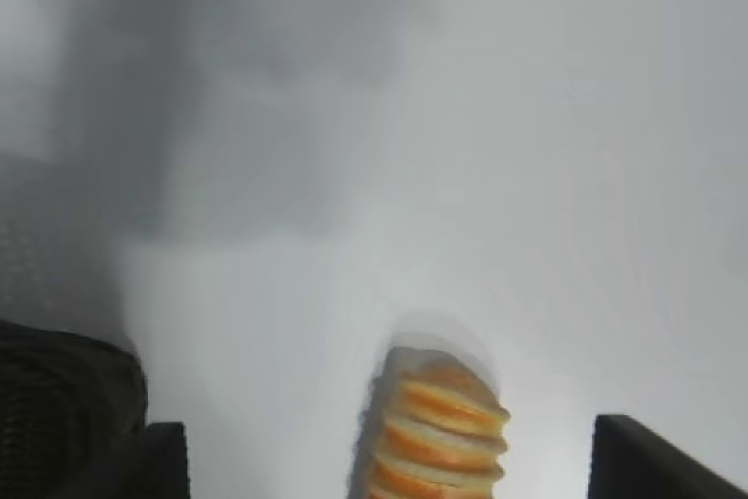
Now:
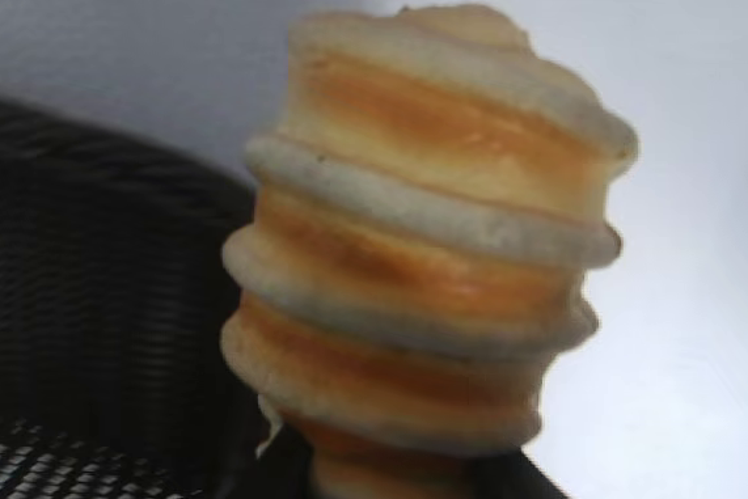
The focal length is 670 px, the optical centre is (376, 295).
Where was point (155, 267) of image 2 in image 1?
out of view
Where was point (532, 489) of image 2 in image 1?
on the gripper
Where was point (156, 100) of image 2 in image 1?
out of view
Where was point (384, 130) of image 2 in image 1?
moved
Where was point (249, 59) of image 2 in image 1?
out of view
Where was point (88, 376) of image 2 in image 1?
out of view
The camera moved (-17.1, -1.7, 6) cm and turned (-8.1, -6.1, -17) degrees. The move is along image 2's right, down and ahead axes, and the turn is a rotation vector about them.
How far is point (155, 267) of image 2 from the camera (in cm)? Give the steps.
Same point in image 1: out of view, so can't triangulate
Estimated depth ~ 27.7 cm
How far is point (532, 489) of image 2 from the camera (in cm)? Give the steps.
Same point in image 1: it moves with the camera, so can't triangulate
Estimated depth ~ 9.1 cm
